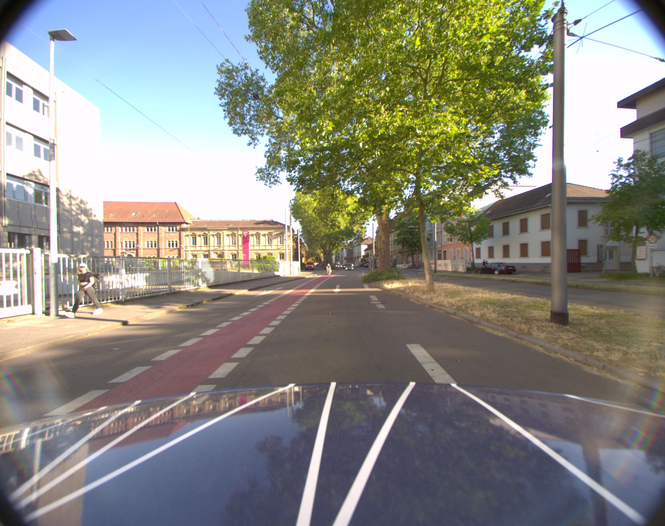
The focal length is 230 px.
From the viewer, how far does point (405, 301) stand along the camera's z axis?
31.2ft

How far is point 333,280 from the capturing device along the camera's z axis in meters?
23.2

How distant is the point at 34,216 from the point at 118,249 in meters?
34.2

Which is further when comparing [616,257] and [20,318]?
[616,257]

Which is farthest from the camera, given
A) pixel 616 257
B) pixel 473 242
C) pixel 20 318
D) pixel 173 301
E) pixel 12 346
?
pixel 473 242

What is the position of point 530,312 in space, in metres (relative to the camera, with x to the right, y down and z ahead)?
(5.30, 1.27, 6.30)

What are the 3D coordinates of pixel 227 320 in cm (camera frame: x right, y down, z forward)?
(-336, 174, 737)

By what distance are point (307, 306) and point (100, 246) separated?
35751 mm

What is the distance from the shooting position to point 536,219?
28960mm

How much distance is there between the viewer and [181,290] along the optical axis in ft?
43.9

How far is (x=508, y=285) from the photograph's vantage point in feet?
51.0

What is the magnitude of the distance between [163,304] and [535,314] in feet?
44.1

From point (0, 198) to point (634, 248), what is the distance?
5150cm

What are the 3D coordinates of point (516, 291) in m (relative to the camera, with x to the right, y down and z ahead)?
(9.84, 1.41, 12.57)

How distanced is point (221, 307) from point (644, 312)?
14904 millimetres

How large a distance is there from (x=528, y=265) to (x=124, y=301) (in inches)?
1557

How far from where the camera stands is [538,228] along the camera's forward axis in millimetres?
28595

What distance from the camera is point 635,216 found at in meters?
15.6

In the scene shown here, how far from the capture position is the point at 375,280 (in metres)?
17.3

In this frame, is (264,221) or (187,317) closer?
(187,317)

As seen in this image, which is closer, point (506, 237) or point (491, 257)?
point (506, 237)

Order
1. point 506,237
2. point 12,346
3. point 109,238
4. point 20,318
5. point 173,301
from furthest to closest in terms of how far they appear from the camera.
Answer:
point 109,238, point 506,237, point 173,301, point 20,318, point 12,346

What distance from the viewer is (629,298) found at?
10128 mm
